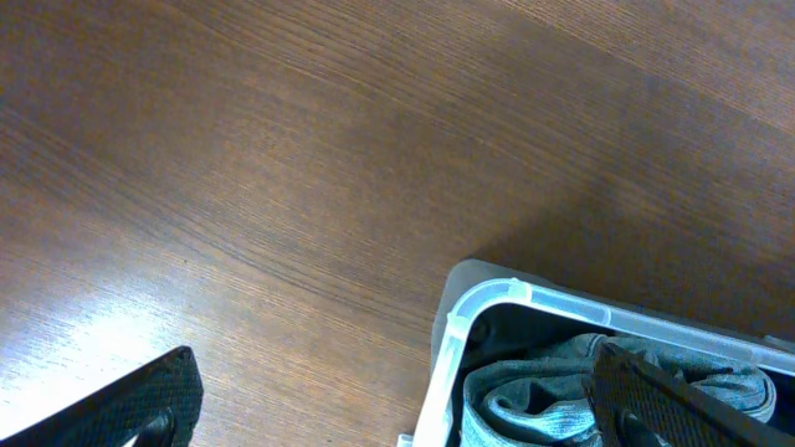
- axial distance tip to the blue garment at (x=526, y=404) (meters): 0.077
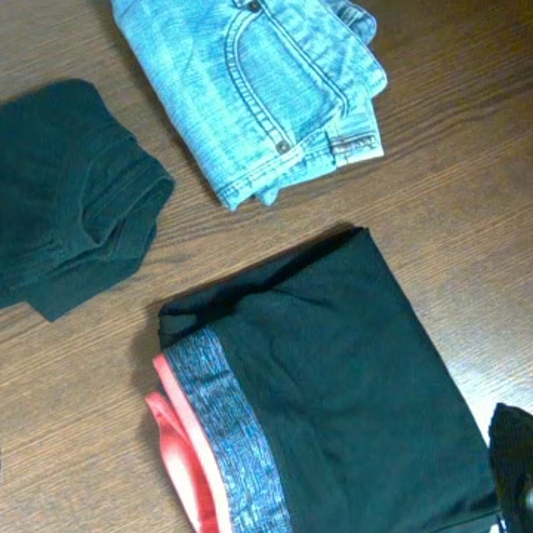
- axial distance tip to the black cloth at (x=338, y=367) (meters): 0.204
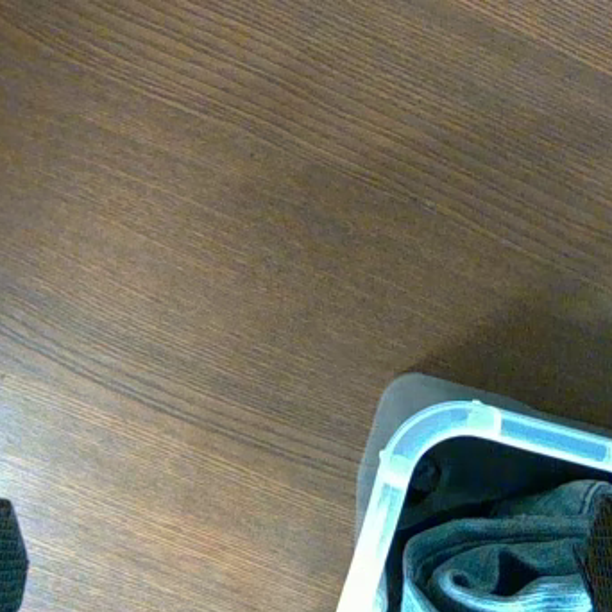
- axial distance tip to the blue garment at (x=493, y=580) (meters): 0.077
